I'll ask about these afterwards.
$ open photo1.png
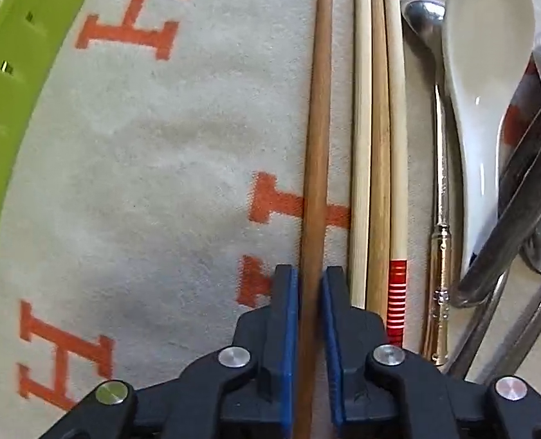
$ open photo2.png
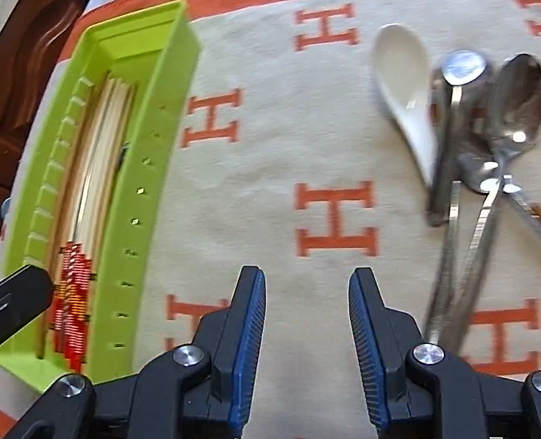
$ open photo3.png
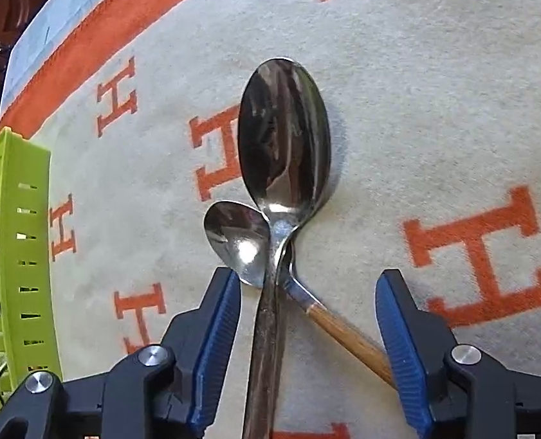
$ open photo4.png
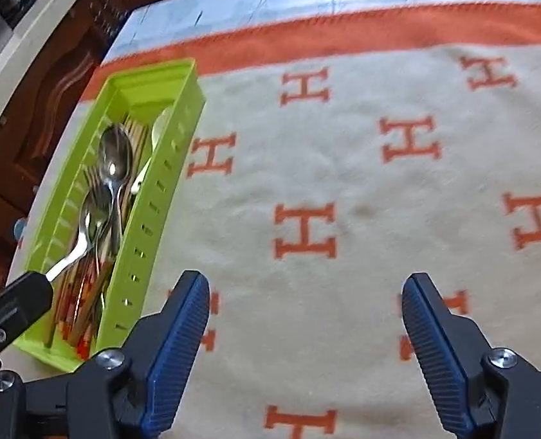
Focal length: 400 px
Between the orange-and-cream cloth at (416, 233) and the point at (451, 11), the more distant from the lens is the point at (451, 11).
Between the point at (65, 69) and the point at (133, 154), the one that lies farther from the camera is the point at (65, 69).
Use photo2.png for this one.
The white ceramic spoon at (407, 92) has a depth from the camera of 8.9 inches.
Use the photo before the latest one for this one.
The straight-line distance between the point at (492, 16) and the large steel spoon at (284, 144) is 3.7 inches.
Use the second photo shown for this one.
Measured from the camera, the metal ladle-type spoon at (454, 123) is 7.7 inches away.
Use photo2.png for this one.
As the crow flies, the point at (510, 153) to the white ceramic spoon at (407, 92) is 3.0 inches.
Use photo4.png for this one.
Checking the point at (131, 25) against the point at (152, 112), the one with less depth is the point at (152, 112).
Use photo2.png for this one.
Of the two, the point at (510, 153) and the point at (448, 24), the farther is the point at (448, 24).
